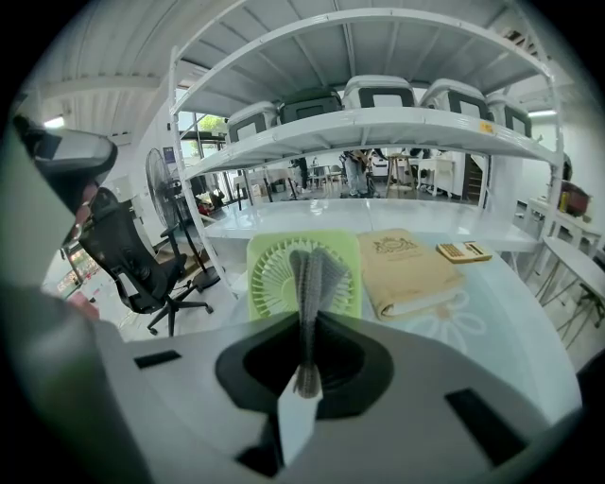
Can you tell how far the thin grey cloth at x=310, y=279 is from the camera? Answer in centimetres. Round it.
Approximately 10 centimetres.
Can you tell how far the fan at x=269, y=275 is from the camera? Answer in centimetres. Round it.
Approximately 16 centimetres.
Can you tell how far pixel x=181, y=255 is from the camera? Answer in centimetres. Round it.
Approximately 94 centimetres.
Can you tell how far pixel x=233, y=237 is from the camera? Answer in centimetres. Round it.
Approximately 73 centimetres.
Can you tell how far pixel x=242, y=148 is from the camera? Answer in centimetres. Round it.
Approximately 47 centimetres.
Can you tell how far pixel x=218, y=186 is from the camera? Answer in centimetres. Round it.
Approximately 364 centimetres.
